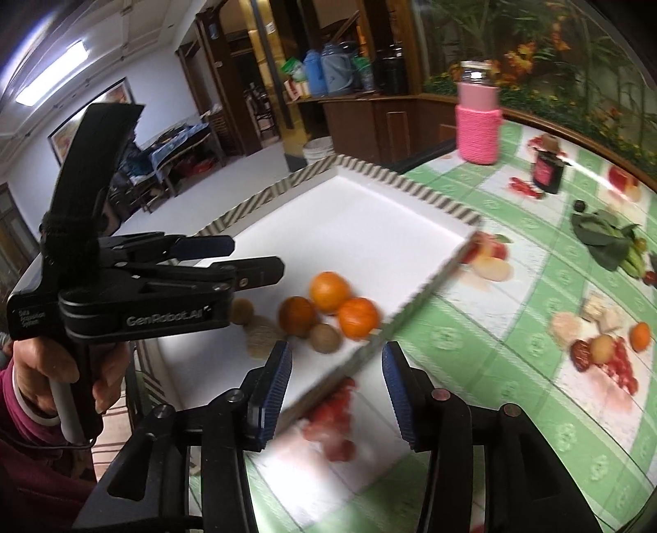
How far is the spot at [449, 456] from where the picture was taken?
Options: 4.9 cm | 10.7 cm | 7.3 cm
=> 4.9 cm
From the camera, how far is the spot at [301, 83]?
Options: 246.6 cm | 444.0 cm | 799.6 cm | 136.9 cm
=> 136.9 cm
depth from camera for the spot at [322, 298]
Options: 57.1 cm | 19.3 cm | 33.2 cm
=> 19.3 cm
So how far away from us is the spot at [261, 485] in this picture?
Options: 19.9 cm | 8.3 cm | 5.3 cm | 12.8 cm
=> 12.8 cm
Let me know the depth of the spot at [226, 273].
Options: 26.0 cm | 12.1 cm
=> 12.1 cm
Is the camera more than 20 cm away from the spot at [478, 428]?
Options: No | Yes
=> No
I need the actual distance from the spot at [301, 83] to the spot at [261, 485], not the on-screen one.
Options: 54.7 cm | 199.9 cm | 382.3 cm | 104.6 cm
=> 199.9 cm
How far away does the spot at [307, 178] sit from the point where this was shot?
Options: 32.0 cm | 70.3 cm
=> 32.0 cm
